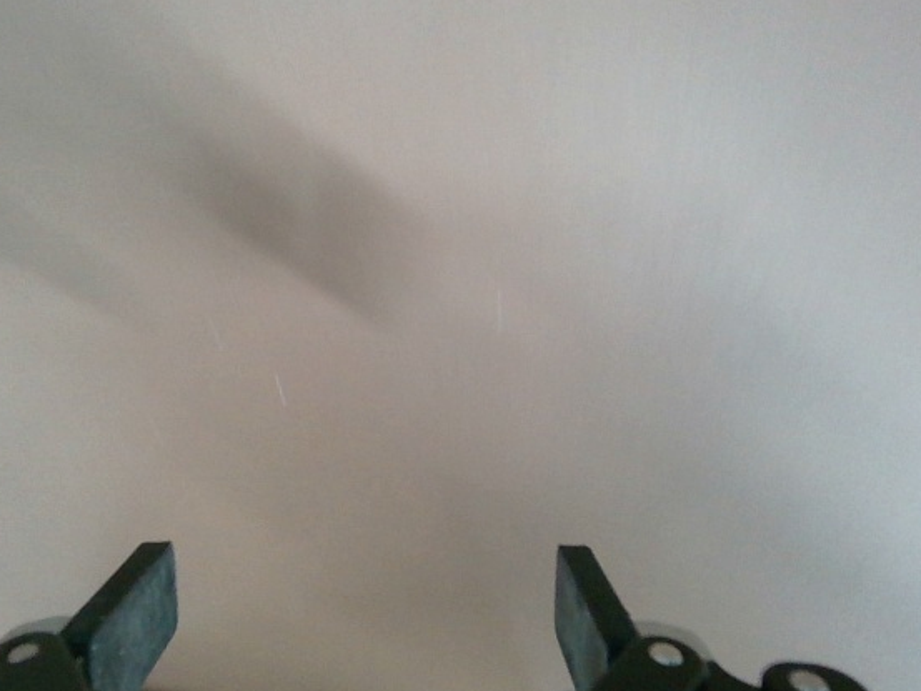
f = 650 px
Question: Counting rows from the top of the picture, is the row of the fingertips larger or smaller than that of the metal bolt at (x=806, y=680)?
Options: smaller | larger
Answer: smaller

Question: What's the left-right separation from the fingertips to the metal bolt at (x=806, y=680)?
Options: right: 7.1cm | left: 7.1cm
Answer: right: 7.1cm

